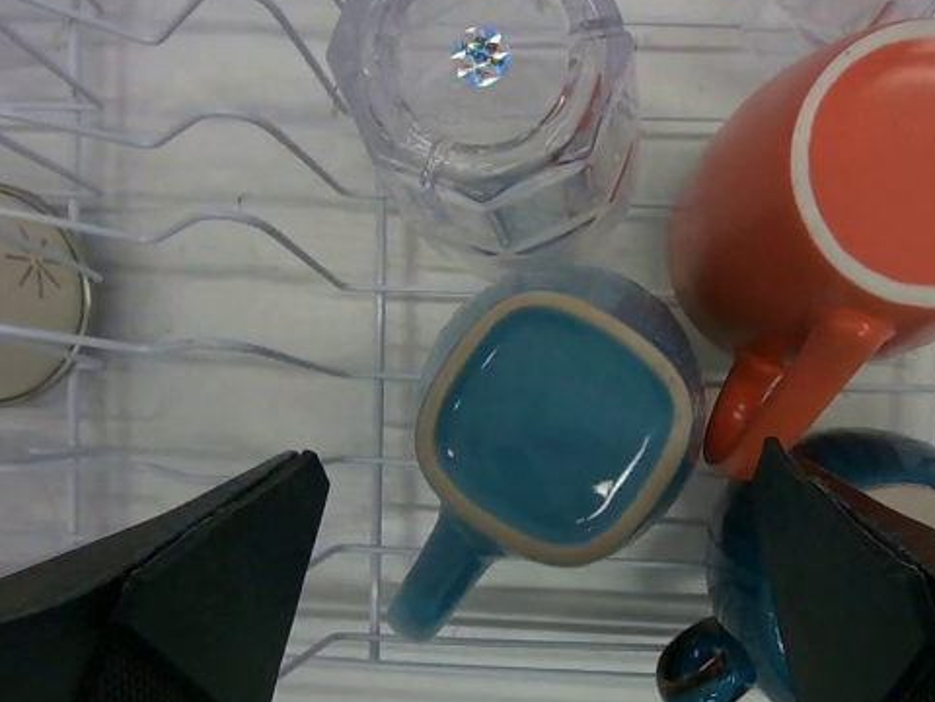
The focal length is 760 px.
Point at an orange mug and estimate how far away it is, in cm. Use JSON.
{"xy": [885, 190], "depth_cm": 15.0}
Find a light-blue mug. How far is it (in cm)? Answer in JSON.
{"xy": [561, 420], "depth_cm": 14.8}
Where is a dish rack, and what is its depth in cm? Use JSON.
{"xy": [271, 309], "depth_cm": 28.3}
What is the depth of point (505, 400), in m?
0.15
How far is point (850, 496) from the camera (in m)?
0.11
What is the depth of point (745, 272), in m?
0.18
